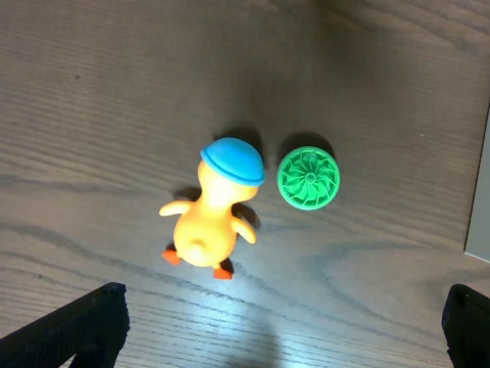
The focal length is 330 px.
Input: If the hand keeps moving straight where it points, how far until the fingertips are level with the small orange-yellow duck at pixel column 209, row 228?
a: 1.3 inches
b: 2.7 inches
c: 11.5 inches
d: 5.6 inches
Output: d
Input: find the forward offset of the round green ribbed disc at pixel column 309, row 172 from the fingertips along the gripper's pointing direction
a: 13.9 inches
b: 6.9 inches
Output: b
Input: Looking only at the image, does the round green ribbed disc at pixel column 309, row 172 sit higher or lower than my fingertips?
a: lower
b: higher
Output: b
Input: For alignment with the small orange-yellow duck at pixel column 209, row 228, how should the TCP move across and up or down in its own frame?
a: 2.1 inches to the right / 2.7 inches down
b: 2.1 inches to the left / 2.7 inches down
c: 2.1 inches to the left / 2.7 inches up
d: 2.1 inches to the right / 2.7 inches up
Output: b
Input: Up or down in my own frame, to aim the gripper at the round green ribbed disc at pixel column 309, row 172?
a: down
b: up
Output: a
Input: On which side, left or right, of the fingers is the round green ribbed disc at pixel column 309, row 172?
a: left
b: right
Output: b
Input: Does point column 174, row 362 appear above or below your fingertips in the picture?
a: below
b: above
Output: a
